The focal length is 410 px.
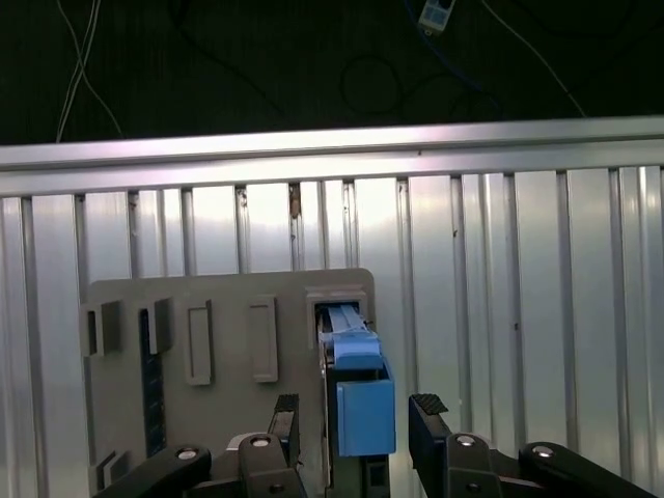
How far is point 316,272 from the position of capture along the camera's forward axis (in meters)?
0.298

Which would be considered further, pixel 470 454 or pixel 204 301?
pixel 204 301

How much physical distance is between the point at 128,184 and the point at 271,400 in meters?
0.191

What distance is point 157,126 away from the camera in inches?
45.30

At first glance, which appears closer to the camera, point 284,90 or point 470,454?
point 470,454

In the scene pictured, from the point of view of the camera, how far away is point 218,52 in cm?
114.3

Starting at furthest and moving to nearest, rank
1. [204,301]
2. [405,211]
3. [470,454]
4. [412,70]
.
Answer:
[412,70], [405,211], [204,301], [470,454]

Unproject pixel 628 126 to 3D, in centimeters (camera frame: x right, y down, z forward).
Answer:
(22.2, -9.5, 30.2)

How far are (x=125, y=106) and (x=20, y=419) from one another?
3.478ft

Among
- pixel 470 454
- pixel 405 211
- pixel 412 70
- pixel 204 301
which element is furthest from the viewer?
pixel 412 70

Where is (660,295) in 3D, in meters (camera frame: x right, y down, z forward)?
(0.249, 0.031, 0.306)

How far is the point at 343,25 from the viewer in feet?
3.731

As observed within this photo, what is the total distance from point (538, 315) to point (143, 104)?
1.178 m

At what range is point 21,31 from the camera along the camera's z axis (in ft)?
3.767

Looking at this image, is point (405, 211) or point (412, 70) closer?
point (405, 211)

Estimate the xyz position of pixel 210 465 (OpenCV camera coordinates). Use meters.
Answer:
(-0.032, 0.057, 0.111)

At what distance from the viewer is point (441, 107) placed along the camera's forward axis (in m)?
1.148

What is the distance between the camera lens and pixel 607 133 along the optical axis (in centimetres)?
30.1

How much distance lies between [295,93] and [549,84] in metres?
0.715

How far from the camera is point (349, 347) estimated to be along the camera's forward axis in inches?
5.96

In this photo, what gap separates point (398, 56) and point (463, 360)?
104.8 cm

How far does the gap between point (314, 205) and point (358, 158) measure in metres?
0.048

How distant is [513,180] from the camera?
0.307 m
